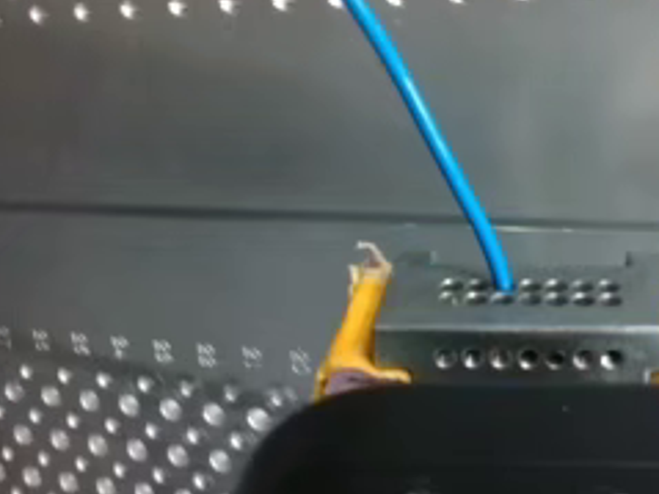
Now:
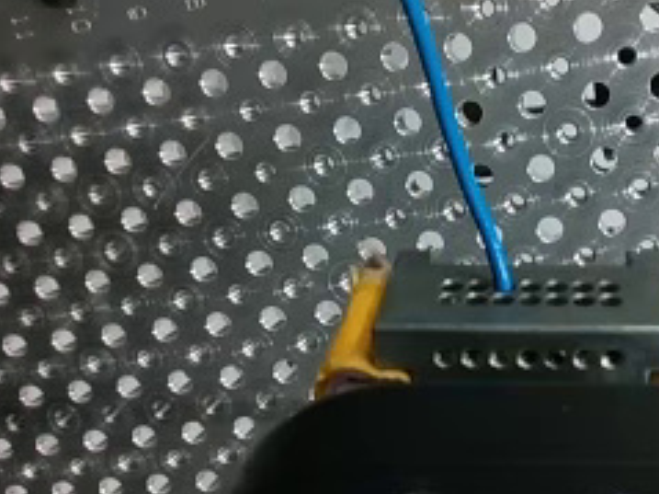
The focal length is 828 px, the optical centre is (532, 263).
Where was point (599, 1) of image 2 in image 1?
out of view
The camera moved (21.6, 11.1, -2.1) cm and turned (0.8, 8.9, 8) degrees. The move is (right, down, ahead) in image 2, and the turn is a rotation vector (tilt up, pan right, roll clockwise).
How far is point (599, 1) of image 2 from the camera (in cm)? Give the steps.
Same point in image 1: out of view, so can't triangulate
Estimated depth ~ 26.7 cm
